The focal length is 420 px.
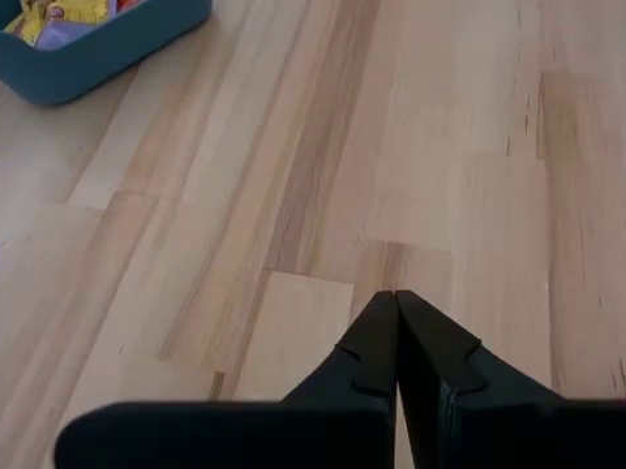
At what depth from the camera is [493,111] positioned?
0.803 feet

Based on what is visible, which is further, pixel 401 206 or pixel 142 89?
pixel 142 89

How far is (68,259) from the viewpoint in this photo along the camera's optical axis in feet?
0.727

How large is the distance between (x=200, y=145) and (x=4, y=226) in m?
0.109

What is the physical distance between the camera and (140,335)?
0.201m

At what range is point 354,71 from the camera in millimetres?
267

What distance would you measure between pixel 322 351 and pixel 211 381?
0.164 ft

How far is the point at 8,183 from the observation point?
24.7cm

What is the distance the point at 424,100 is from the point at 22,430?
0.259 metres

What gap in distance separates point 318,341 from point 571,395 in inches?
4.43

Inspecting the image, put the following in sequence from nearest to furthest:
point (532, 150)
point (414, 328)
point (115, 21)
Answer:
point (414, 328) < point (532, 150) < point (115, 21)

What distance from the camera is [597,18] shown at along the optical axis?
0.274 meters

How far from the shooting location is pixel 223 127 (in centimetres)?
25.4

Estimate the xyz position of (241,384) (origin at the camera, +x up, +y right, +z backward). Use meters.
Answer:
(-0.066, -0.030, -0.186)

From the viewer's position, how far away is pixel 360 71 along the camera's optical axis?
10.50 inches

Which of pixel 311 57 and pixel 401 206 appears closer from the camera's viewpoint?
pixel 401 206

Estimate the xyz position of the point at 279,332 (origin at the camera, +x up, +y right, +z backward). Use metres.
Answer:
(-0.045, -0.015, -0.195)

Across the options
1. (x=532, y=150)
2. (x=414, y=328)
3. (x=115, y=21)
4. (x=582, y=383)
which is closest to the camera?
(x=414, y=328)

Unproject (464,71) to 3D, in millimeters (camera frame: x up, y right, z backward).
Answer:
(104, 97, -261)

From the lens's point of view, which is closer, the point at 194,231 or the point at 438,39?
the point at 194,231

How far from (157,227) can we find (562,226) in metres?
0.210

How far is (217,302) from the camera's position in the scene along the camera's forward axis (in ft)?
0.671

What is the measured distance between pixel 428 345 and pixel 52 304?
0.658ft
